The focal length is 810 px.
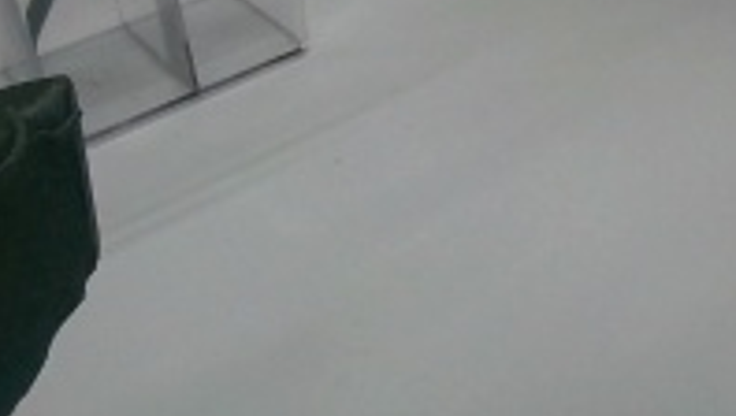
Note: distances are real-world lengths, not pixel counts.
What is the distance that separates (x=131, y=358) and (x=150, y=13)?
0.328ft

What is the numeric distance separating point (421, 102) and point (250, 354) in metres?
0.10

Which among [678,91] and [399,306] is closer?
[399,306]

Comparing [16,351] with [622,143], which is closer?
[16,351]

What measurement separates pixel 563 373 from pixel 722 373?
0.109ft

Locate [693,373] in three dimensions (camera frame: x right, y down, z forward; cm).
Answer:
(6.8, 3.4, 16.8)

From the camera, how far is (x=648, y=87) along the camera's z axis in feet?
0.80

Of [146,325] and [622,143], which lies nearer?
[146,325]

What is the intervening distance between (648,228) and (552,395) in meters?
0.06

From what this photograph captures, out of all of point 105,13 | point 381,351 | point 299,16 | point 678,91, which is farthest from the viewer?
point 299,16

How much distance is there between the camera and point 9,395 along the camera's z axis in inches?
3.05

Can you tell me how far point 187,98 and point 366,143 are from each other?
0.06 m

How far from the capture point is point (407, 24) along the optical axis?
28.0 centimetres

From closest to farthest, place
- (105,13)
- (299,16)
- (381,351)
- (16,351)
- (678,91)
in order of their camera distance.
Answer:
(16,351) < (381,351) < (105,13) < (678,91) < (299,16)

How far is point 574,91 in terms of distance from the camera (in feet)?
0.80

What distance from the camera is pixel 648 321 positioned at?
0.584 ft

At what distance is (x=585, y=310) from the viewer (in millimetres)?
182

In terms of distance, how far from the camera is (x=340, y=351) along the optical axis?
0.18 metres

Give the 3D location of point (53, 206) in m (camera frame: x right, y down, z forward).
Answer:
(-0.031, 0.000, 0.082)

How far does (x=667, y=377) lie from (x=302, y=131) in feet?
0.40

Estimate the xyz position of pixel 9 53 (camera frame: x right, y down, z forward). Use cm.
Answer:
(-9.3, -4.0, 21.1)

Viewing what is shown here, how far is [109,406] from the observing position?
172mm

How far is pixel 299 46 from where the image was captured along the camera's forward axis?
26.9cm
